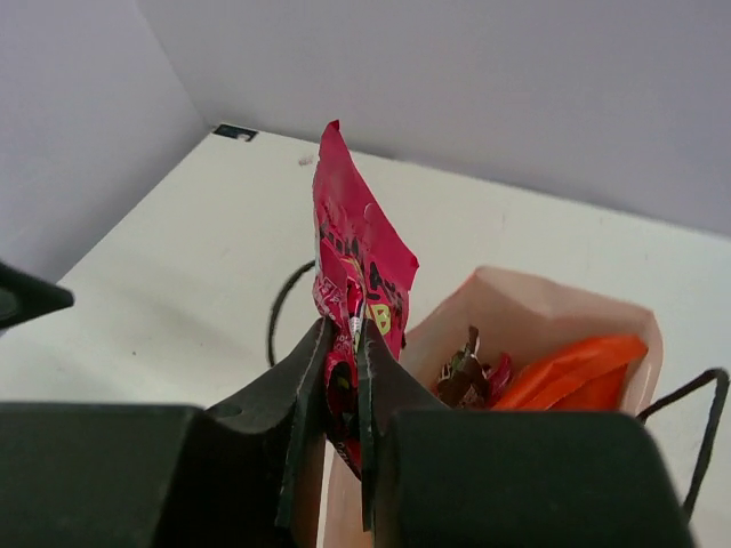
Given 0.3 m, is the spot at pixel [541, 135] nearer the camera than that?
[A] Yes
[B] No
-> B
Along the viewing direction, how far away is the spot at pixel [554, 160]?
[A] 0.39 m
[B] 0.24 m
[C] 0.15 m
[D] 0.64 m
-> D
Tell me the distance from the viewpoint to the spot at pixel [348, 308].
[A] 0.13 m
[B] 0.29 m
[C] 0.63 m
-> A
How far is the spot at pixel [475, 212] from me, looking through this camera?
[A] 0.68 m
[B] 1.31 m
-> A
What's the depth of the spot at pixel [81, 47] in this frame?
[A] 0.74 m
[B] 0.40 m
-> A
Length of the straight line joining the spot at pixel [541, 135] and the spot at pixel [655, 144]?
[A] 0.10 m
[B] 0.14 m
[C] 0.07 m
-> B
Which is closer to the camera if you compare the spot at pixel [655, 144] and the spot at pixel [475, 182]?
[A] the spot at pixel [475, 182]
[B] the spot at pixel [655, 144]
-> B
